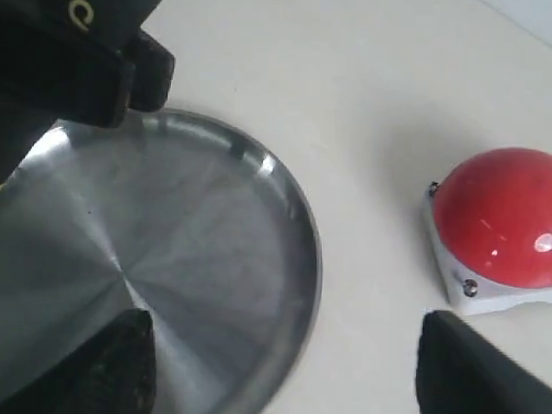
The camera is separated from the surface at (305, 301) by 13.2 in.
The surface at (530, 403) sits 3.2 in from the camera.
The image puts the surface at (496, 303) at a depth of 12.7 in.
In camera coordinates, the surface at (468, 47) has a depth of 17.8 in.
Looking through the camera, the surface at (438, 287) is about 13.4 in away.
